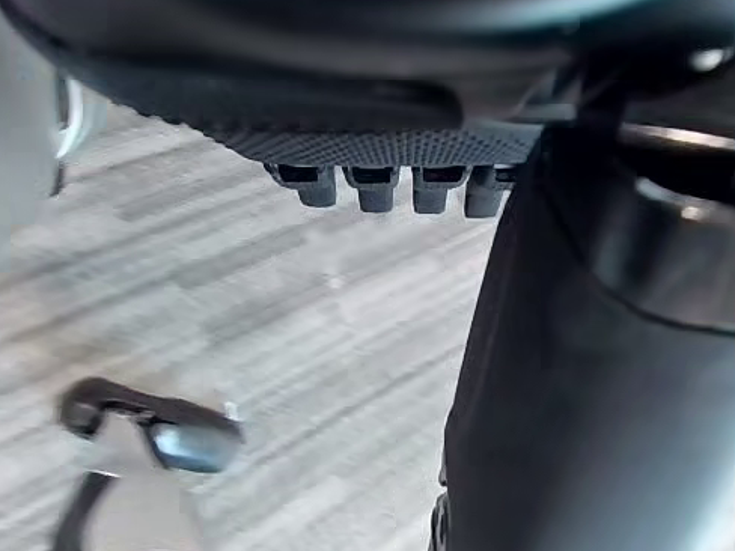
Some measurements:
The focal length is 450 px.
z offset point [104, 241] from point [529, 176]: 48.5 centimeters.
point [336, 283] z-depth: 60.3 centimeters.
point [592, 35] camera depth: 3.8 centimeters.
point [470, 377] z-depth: 5.9 centimeters.
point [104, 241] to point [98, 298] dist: 6.4 centimeters.
